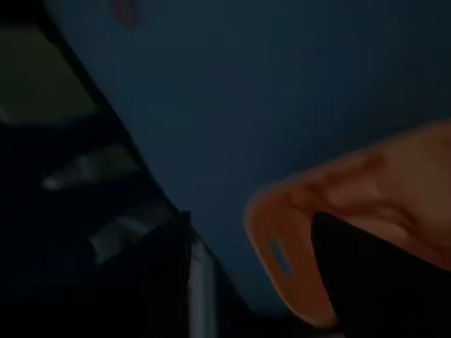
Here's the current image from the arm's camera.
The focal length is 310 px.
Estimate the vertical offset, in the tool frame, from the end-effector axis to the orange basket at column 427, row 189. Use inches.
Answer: down 1.0
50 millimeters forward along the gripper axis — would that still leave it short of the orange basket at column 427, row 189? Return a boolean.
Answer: true
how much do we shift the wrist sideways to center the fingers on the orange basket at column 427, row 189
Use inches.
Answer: right 4.7
